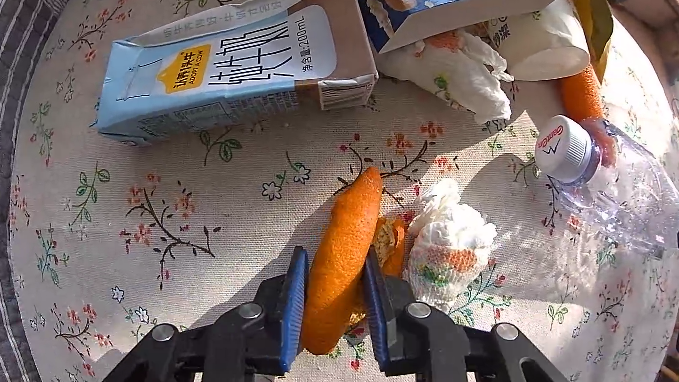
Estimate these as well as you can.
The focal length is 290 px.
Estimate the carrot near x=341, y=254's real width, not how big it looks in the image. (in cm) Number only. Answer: 1.8
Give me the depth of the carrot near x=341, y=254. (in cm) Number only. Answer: 10.3
